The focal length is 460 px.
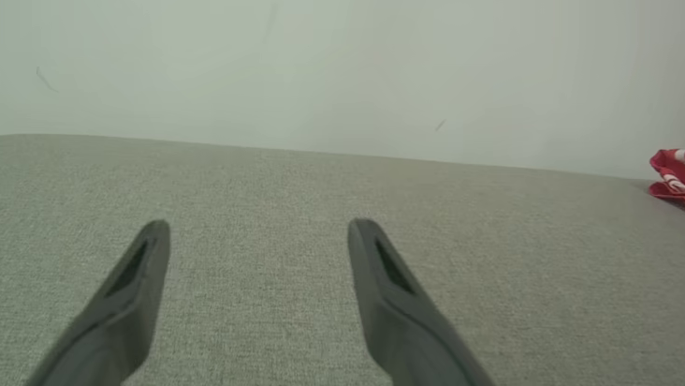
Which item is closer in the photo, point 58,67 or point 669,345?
point 669,345

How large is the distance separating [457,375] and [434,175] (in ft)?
1.286

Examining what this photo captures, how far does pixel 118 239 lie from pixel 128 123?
1.161 ft

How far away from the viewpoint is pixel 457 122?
664 mm

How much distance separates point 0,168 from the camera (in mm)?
338

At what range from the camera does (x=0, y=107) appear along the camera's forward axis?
1.718 feet

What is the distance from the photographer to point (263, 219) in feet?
1.039

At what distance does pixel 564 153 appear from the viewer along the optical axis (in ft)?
2.359

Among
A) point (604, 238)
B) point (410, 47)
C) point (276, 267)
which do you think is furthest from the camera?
point (410, 47)

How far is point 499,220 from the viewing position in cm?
38.2

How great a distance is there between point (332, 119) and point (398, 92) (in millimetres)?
92

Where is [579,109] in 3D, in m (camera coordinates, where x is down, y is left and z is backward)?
(-0.115, -0.320, -0.693)

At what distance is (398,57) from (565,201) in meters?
0.275

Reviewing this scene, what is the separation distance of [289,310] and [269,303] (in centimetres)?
1.2

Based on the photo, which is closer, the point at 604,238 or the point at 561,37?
the point at 604,238

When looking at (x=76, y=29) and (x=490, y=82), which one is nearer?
(x=76, y=29)

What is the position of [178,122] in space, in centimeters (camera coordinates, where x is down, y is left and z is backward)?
(-9.5, 21.9, -58.3)

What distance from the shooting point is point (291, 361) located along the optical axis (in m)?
0.220

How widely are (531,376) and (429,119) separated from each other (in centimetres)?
45.1

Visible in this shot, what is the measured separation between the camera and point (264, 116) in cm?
60.5

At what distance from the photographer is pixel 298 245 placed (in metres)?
0.297

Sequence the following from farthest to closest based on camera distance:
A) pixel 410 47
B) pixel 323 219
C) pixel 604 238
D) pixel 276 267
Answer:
1. pixel 410 47
2. pixel 604 238
3. pixel 323 219
4. pixel 276 267

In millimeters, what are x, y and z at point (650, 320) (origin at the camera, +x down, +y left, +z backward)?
(76, -181, -305)
